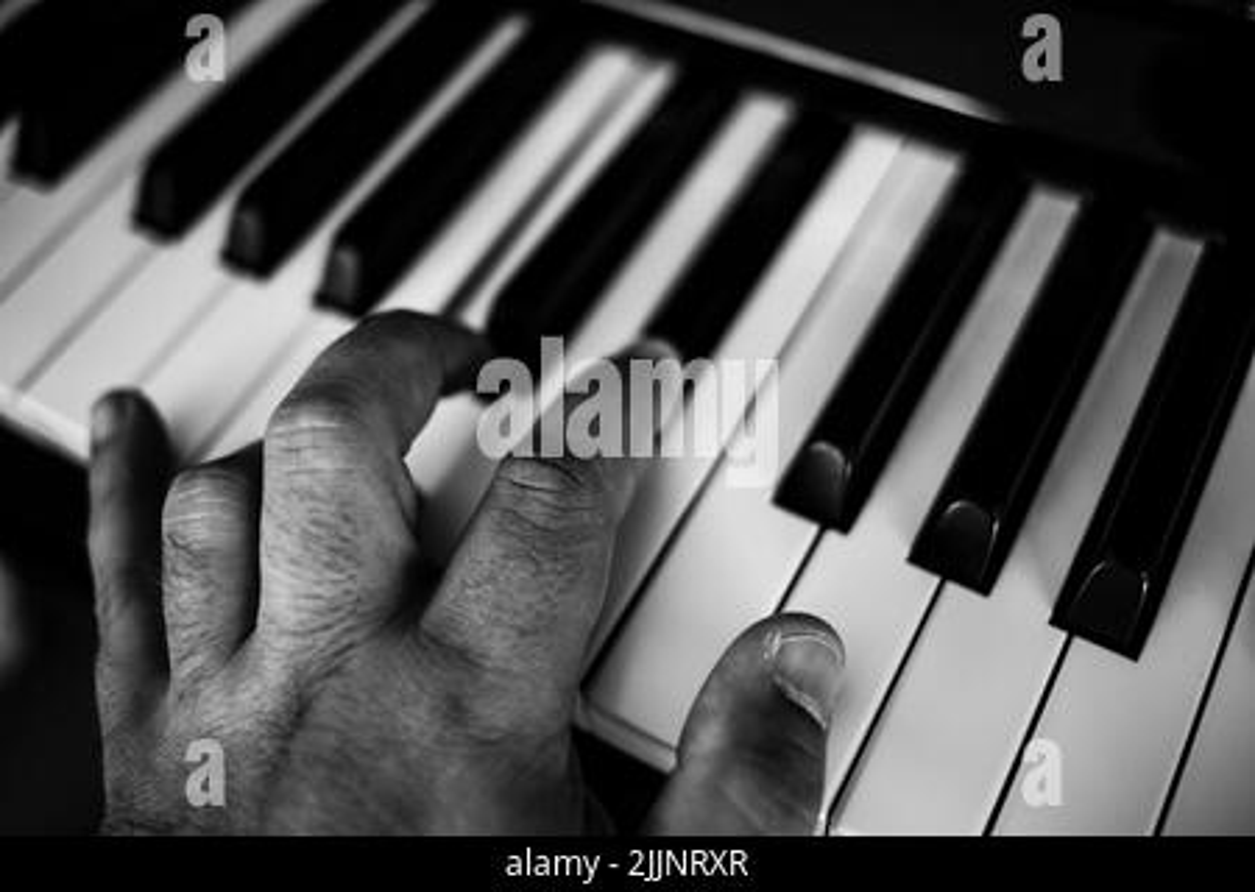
sensor-to-black piano key seen at (1033, 400) distance: 32 cm
depth at the white piano key seen at (910, 486): 32 cm
Euclidean the white piano key seen at (910, 486)–the black piano key seen at (1033, 400): 3 cm
